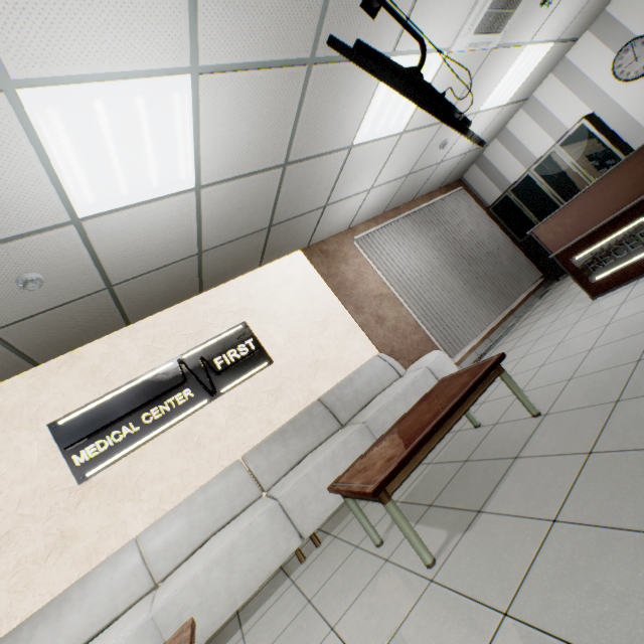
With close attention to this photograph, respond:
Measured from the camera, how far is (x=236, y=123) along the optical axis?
2635 millimetres

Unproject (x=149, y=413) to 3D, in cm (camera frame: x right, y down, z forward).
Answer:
(-204, 107, 380)

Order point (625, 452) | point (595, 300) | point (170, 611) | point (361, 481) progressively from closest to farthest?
point (625, 452) → point (361, 481) → point (170, 611) → point (595, 300)

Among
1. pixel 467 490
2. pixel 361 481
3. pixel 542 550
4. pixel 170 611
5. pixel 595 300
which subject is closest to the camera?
pixel 542 550

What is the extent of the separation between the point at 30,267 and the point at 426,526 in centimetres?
355

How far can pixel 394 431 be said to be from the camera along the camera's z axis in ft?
8.70

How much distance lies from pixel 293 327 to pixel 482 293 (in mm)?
3964

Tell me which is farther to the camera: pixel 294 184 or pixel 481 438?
pixel 294 184

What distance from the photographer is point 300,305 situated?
511cm

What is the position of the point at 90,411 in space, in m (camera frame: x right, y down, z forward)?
(-2.61, 1.00, 3.63)

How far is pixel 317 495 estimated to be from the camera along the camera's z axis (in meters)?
3.19

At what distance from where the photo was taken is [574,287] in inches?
218

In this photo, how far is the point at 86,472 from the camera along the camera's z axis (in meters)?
3.39

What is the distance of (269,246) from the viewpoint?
4.73m

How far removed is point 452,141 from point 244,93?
4640mm

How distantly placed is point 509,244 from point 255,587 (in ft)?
25.5

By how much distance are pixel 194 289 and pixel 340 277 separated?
7.89 ft

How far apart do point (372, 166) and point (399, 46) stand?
166 centimetres

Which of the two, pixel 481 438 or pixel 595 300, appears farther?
pixel 595 300

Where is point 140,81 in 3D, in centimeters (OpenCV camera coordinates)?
(-110, -147, 196)

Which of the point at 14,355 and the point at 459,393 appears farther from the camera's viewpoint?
the point at 14,355

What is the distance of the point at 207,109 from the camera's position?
238cm

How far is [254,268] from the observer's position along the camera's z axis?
5.02 m
